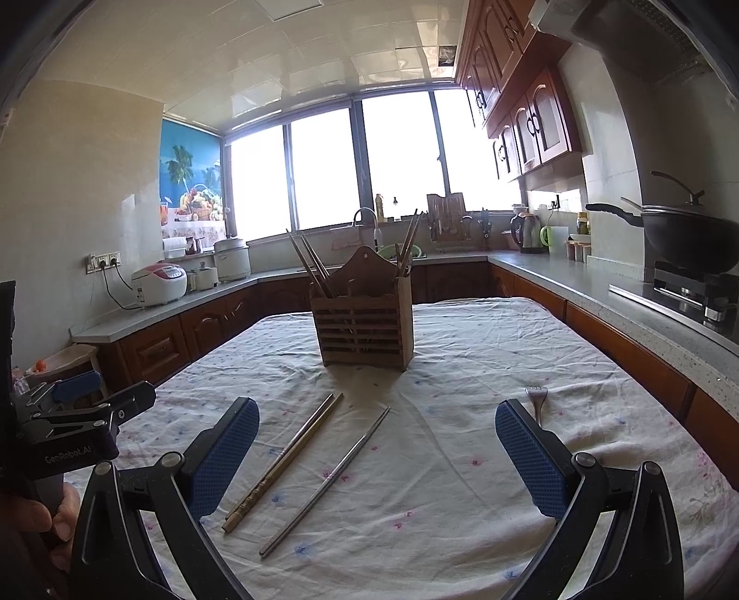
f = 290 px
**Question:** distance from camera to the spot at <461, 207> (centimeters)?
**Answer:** 185.0 centimeters.

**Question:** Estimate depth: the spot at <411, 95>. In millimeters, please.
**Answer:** 1886 millimeters.

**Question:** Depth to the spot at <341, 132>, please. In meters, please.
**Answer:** 2.083 meters.

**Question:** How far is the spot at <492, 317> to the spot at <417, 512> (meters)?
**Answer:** 0.498 meters.

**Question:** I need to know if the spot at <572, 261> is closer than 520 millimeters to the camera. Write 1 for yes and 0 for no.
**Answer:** 0

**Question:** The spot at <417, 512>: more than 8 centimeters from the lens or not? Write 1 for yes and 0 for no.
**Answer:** 1

